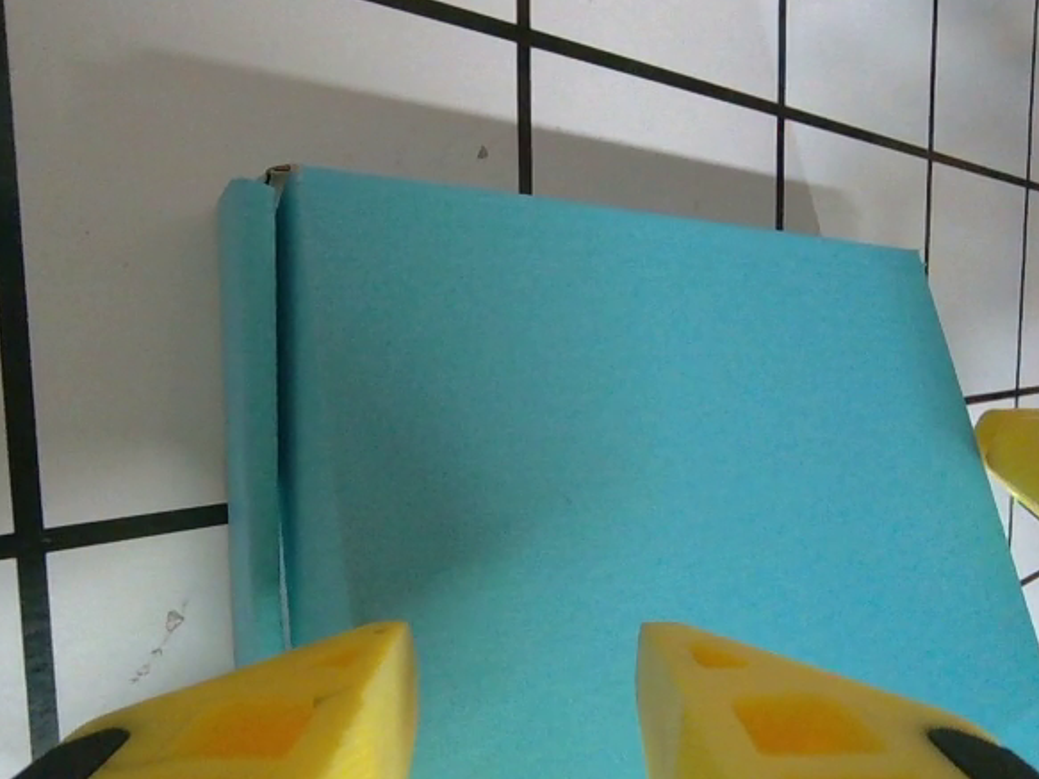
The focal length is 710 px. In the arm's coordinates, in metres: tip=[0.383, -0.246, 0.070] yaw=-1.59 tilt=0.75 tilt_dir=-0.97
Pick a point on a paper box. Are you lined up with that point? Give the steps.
Paper box: at (656, 448)
Where the gripper would land if it went straight down: (487, 637)
Error right in the picture ≈ 0.039 m
Error up in the picture ≈ 0.024 m
Picture right, in the arm's axes = (cos(yaw), sin(yaw)) = (cos(-1.59), sin(-1.59)) = (-0.019, -1.000)
Picture up, in the arm's axes = (-sin(yaw), cos(yaw)) = (1.000, -0.019)
Move = error right × picture right + error up × picture up = 0.039 × (-0.019, -1.000) + 0.024 × (1.000, -0.019) = (0.023, -0.039) m
New position = tip + move = (0.383, -0.246) + (0.023, -0.039) = (0.406, -0.285) m
Length of the move = √(0.023² + (-0.039)²) = 0.045 m
Lined up (within 0.02 m)? 0.045 ≥ 0.02, so no
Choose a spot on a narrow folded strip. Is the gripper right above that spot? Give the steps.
Narrow folded strip: at (250, 412)
Where the gripper would land if it went straight down: (487, 637)
Error right in the picture ≈ -0.023 m
Error up in the picture ≈ 0.032 m
Picture right, in the arm's axes = (cos(yaw), sin(yaw)) = (cos(-1.59), sin(-1.59)) = (-0.019, -1.000)
Picture up, in the arm's axes = (-sin(yaw), cos(yaw)) = (1.000, -0.019)
Move = error right × picture right + error up × picture up = -0.023 × (-0.019, -1.000) + 0.032 × (1.000, -0.019) = (0.032, 0.022) m
New position = tip + move = (0.383, -0.246) + (0.032, 0.022) = (0.415, -0.224) m
Length of the move = √(0.032² + 0.022²) = 0.039 m
Lined up (within 0.02 m)? 0.039 ≥ 0.02, so no
